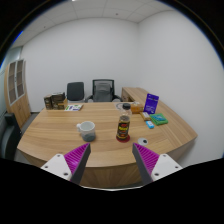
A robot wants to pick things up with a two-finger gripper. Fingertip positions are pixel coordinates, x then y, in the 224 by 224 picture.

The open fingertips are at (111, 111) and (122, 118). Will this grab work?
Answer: No

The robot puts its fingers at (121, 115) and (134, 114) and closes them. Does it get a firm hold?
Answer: No

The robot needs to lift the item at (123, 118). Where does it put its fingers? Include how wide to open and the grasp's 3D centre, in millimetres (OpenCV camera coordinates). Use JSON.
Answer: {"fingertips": [[119, 110], [131, 109]], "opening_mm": 71, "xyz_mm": [69, -10, 452]}

